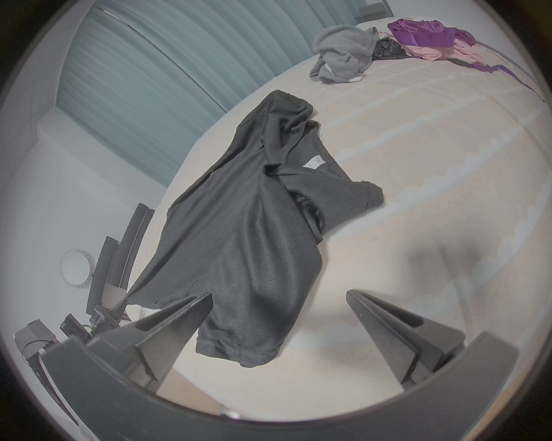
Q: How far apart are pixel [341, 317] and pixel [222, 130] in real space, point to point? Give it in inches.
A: They're about 30.5 in apart.
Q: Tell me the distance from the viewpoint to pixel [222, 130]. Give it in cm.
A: I'd estimate 61.2 cm.
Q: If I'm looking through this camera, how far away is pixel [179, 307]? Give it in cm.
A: I'd estimate 6.6 cm.
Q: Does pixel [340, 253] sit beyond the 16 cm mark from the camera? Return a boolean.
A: false
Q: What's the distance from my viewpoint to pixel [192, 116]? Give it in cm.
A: The camera is 124.3 cm from pixel [192, 116].
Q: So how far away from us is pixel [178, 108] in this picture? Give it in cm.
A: That's 114.4 cm.
